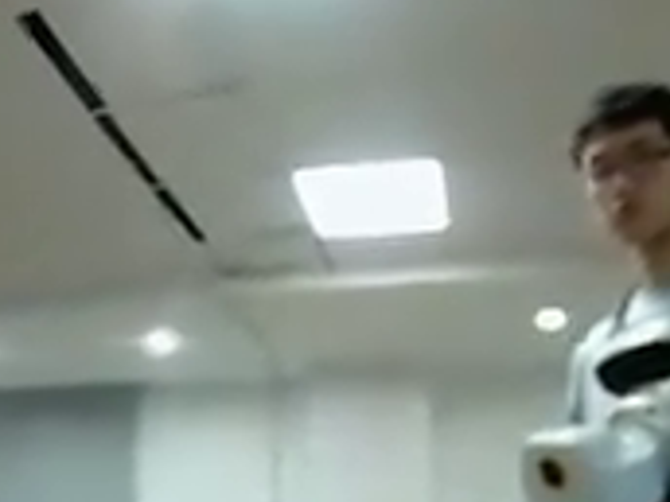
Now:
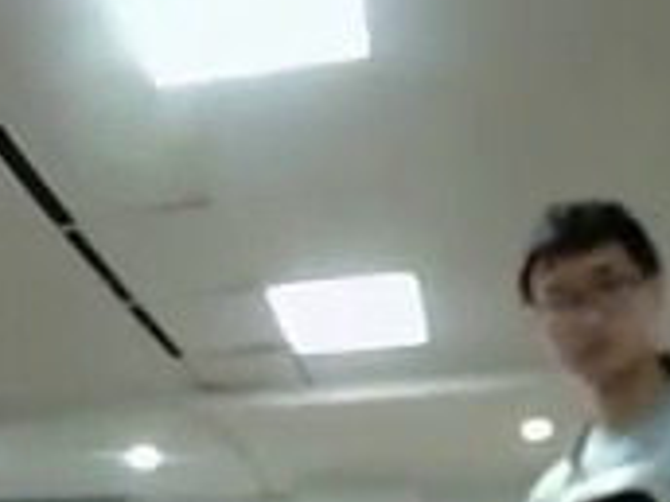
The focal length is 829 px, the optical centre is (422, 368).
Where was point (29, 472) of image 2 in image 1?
[45, 360]
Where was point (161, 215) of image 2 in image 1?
[192, 101]
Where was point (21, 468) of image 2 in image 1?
[38, 356]
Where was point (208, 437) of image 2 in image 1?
[226, 323]
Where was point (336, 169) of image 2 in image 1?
[368, 56]
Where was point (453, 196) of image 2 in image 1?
[481, 86]
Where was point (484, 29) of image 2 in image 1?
out of view
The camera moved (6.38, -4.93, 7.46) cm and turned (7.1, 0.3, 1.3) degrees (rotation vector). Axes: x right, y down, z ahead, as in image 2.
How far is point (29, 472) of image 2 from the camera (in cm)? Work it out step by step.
Same point in image 1: (45, 360)
Lens distortion: too large to triangulate
Depth by eye: about 481.0 cm
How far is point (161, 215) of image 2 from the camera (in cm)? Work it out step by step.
Same point in image 1: (192, 101)
Lens distortion: too large to triangulate
Depth by eye: about 267.4 cm
